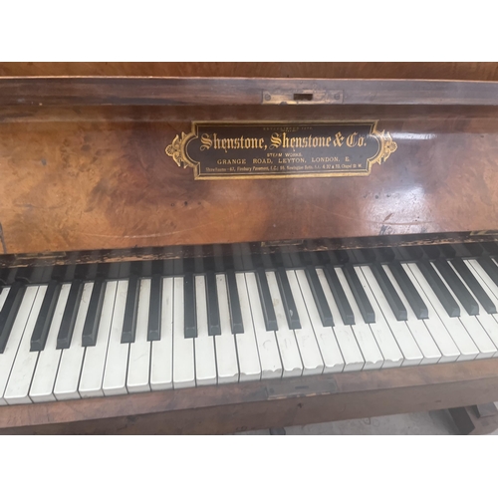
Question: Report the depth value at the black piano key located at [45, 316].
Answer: Approx. 55.4cm

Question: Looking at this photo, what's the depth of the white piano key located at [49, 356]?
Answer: Approx. 53.2cm

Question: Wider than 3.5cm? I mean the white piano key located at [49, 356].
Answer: Nope

